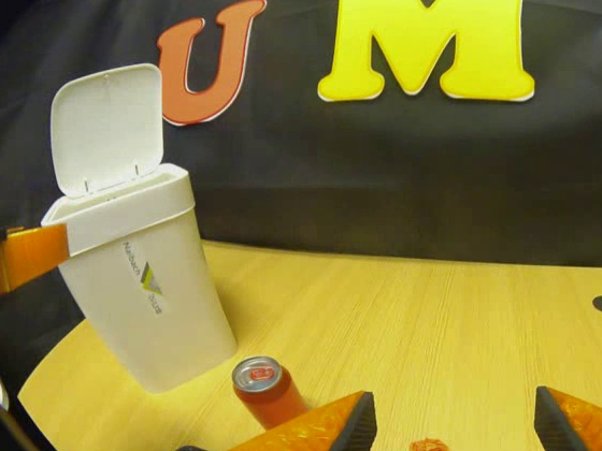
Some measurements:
Measured point to point, the surface at x=416, y=170 and the surface at x=264, y=425 are 18.8in apart.
From the lens, the surface at x=416, y=170 is about 21.3in away.
Of the surface at x=313, y=169 and the surface at x=473, y=146, the more remote from the camera is the surface at x=313, y=169.
As the crow flies, the surface at x=313, y=169 to the surface at x=402, y=205 is 7.1in.
The camera's distance to the surface at x=209, y=376 comes out to 17.6in.
